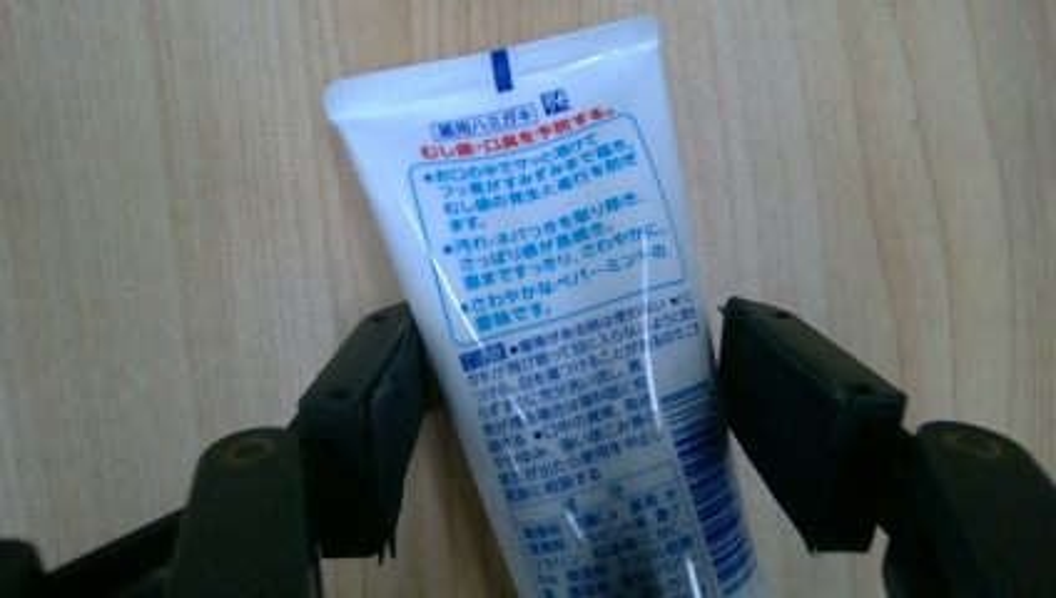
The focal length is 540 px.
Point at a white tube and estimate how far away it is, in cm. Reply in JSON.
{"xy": [511, 143], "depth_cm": 8.0}
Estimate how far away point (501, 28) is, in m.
0.104
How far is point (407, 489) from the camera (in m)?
0.109
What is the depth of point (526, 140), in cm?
8.0
